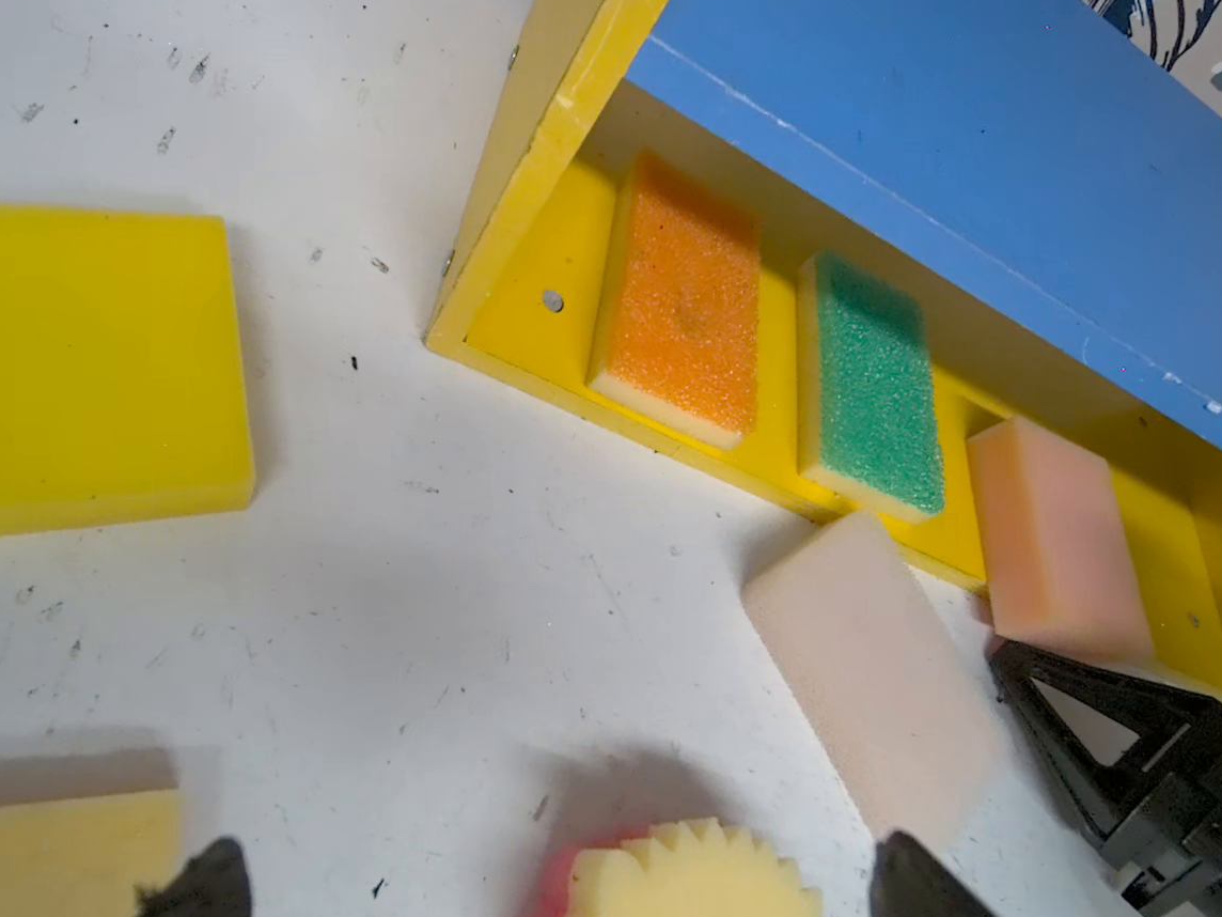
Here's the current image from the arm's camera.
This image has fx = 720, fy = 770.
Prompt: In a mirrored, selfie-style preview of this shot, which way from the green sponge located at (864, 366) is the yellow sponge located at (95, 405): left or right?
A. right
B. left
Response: A

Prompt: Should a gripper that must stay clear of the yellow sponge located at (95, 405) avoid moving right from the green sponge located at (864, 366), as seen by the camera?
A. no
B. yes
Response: A

